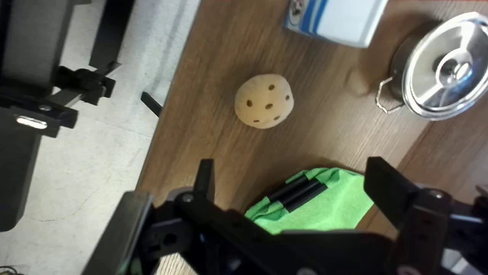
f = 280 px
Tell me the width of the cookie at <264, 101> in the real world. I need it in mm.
approx. 58 mm
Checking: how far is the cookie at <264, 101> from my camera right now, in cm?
approx. 25.4 cm
